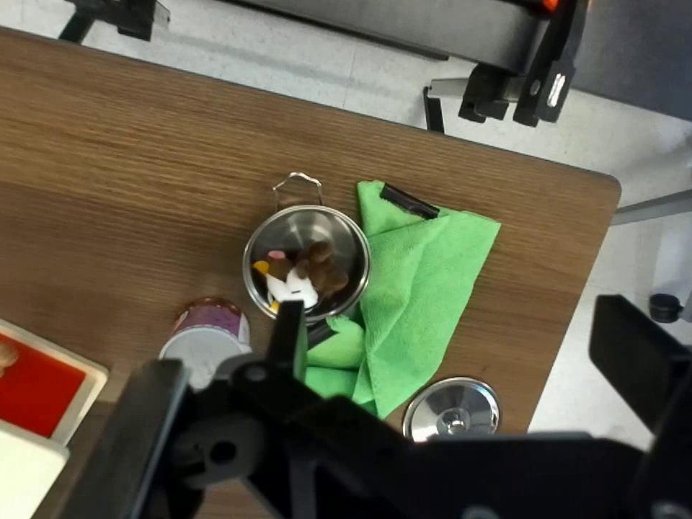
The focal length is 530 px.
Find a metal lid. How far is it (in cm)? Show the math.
Location: (453, 409)
Opposite edges: (405, 412), (497, 403)
Apparent span = sqrt((497 - 405)^2 + (412 - 403)^2) = 92 px
Actual span: about 8.9 cm
Depth = focal length * actual span / apparent span = 530 * 8.9 / 92 = 51.3 cm
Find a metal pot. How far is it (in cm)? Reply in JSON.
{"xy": [299, 225], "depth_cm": 41.9}
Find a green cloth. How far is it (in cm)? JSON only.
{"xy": [373, 365], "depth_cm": 46.5}
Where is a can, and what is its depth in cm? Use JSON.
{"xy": [209, 336], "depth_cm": 39.8}
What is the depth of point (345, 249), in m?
0.43
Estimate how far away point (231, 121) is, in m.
0.39
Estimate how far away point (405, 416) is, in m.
0.50
